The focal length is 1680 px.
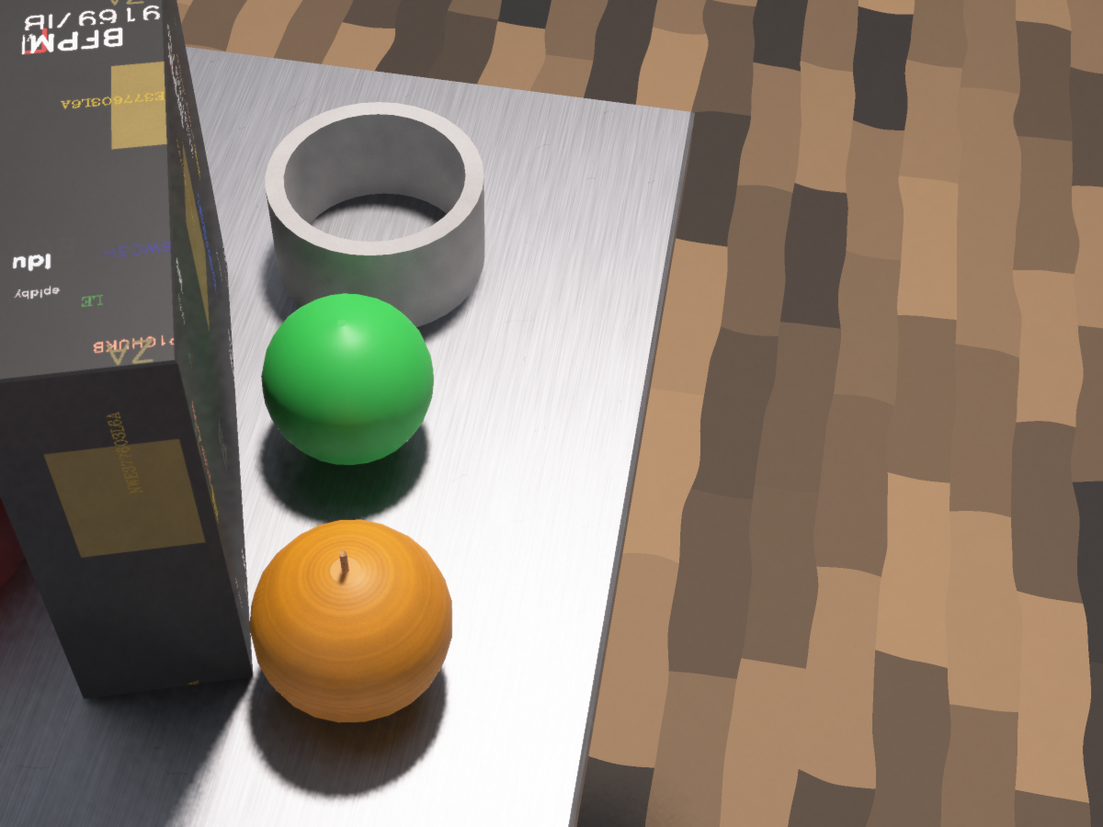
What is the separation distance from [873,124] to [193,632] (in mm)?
1259

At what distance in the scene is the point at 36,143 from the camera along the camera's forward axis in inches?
20.61

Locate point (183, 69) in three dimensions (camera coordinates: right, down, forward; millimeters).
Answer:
(-135, -126, 617)

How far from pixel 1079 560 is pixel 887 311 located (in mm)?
297

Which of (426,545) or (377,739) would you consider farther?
(426,545)

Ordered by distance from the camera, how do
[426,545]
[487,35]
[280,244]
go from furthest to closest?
[487,35], [280,244], [426,545]

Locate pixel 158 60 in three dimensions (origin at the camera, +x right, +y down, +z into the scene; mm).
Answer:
(-128, -115, 549)

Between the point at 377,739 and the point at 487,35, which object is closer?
the point at 377,739

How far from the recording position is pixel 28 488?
0.51m

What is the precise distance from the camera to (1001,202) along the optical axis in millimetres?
1636

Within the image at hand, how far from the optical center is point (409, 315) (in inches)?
27.99

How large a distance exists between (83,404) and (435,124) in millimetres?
288

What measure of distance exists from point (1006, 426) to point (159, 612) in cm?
104.3

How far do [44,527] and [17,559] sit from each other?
0.415ft

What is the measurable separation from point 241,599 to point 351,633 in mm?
61

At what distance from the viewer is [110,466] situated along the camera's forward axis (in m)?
0.50

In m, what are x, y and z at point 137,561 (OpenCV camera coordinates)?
(-0.134, 0.048, 0.544)

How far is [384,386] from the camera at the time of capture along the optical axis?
62.9 cm

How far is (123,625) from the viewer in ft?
1.88

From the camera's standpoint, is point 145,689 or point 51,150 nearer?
point 51,150

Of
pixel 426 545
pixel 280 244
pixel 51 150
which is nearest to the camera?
pixel 51 150

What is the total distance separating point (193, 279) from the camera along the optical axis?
555mm

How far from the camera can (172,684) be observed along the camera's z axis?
608 millimetres
